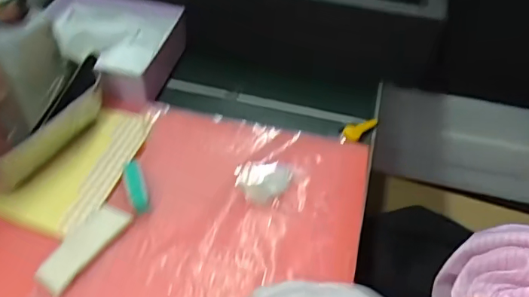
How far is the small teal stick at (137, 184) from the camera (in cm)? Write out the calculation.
Endpoints: (129, 162), (143, 213)
Actual span ≈ 4.0 cm
Span in the image = √((143 - 129)² + (213 - 162)²) = 53 px
Focal length ≈ 490 px
Distance from the camera = focal length × actual span / span in the image = 490 × 4.0 / 53 = 37.0 cm
